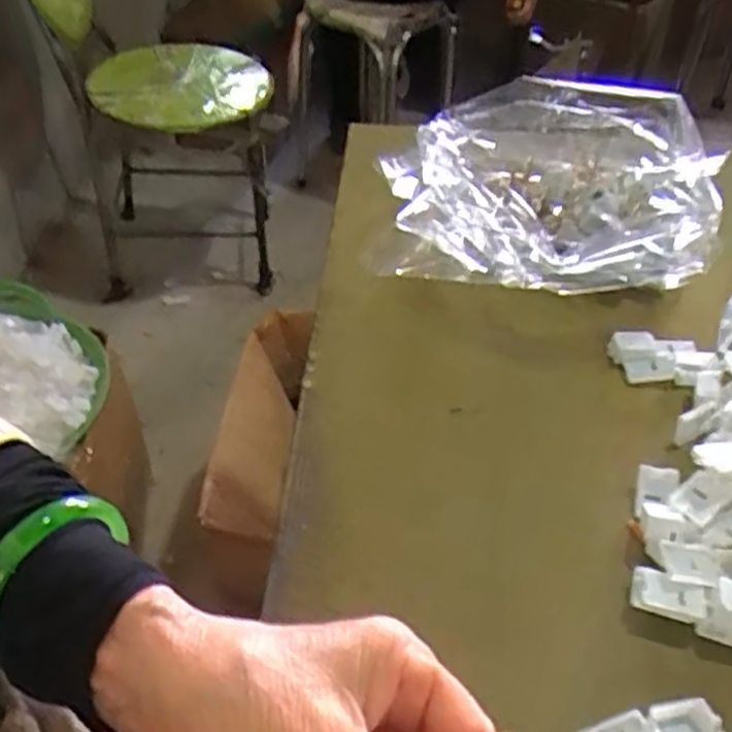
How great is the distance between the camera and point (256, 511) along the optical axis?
96.7cm

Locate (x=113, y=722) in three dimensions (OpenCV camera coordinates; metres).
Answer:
(-0.089, 0.125, 0.269)

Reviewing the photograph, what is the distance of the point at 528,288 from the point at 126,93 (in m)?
1.179

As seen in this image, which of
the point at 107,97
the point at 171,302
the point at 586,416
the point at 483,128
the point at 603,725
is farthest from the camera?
the point at 171,302

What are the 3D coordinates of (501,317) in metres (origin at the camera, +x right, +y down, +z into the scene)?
(0.089, -0.032, 0.503)

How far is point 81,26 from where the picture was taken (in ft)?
4.722

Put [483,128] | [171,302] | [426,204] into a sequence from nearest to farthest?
[426,204]
[483,128]
[171,302]

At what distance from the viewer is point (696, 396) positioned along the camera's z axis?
443 mm

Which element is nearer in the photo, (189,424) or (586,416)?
(586,416)

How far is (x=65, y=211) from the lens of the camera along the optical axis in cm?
180.9

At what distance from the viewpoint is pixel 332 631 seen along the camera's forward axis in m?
0.264

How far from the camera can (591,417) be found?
437mm

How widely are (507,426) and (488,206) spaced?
15.8 cm

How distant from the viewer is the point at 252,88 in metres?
1.548

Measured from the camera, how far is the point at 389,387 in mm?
445

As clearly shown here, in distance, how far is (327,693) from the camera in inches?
9.56

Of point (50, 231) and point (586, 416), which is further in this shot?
point (50, 231)

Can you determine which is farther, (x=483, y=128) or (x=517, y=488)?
(x=483, y=128)

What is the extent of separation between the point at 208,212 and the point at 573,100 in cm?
130.2

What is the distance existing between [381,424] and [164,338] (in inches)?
52.14

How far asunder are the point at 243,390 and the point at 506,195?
0.613 m

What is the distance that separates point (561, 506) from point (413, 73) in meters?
1.634

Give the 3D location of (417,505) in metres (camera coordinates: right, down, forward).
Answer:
(0.026, 0.070, 0.384)
